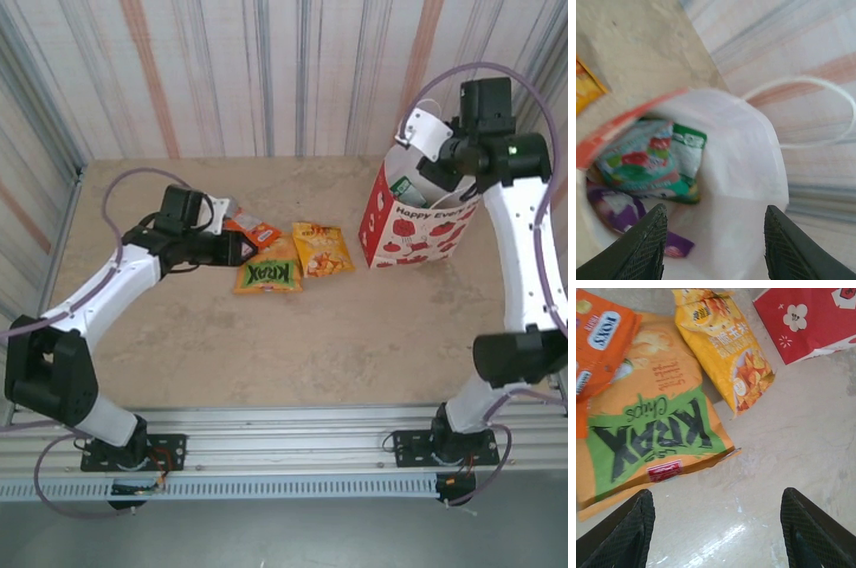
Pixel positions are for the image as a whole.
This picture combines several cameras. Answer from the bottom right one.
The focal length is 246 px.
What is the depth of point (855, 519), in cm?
39.7
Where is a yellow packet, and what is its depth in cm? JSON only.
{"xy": [726, 345], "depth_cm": 27.6}
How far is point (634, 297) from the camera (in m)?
0.275
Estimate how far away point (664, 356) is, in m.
0.240
